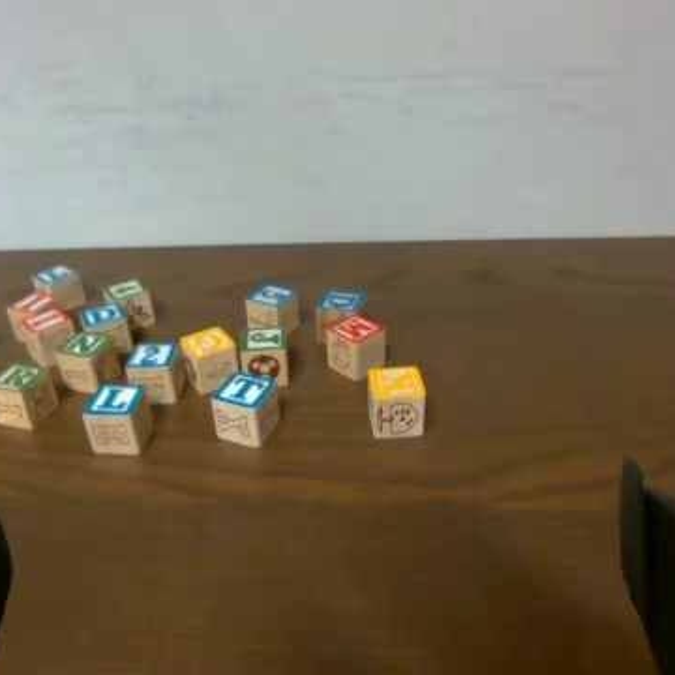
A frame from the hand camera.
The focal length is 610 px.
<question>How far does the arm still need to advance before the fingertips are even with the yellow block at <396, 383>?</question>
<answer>approximately 24.5 centimetres</answer>
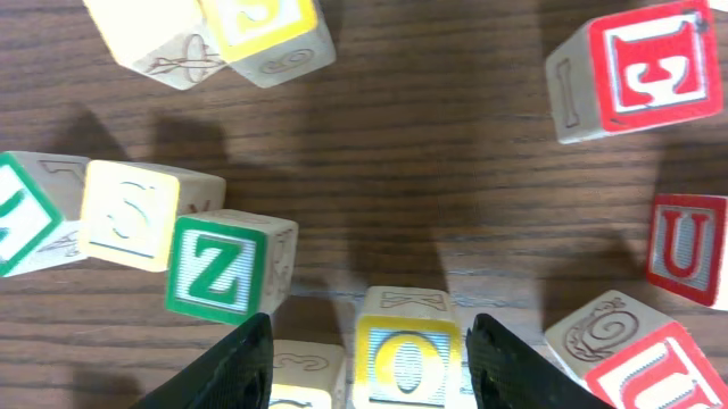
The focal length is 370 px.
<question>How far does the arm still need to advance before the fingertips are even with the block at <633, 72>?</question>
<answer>approximately 3.0 centimetres</answer>
